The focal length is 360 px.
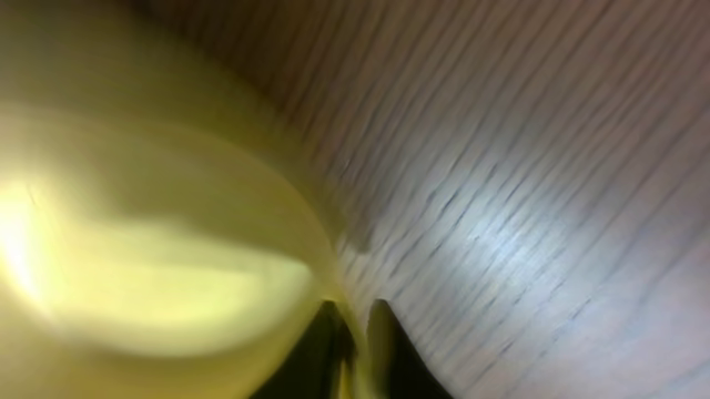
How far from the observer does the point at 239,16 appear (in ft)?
0.269

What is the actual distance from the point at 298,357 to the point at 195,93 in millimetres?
67

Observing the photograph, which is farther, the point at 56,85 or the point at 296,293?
the point at 296,293

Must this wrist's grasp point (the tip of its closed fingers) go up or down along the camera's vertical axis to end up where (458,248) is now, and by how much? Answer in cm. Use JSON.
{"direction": "up", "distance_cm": 1.9}

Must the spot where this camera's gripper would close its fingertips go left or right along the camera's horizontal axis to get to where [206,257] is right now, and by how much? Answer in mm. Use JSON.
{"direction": "left", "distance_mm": 43}

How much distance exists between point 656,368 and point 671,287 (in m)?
0.039

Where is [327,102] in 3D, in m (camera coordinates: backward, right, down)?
(-0.090, -0.006, -0.024)

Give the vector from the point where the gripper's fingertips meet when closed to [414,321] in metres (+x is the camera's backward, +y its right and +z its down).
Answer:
(-0.026, 0.021, 0.007)

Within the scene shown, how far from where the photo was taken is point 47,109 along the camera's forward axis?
9.0cm

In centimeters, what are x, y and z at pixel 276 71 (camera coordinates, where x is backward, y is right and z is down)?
(-8.7, -1.8, -3.1)

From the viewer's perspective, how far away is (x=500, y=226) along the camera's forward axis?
0.107 meters

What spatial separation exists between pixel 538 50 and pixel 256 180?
0.259ft

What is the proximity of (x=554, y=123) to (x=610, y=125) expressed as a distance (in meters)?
0.016

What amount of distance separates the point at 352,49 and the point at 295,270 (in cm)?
6.5

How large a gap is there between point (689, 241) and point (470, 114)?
85 millimetres

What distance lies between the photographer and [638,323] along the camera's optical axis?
0.125 meters

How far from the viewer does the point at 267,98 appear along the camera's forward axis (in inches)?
3.53

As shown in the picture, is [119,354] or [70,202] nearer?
[70,202]

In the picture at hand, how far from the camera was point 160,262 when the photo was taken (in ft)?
0.355

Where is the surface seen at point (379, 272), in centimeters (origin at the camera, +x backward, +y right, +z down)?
(-11.2, 0.9, 2.3)

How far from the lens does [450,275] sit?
114 millimetres

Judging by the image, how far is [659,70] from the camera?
0.091 m

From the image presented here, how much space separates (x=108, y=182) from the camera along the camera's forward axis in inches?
3.85

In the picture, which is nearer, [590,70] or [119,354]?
[590,70]

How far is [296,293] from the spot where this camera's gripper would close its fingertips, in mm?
26
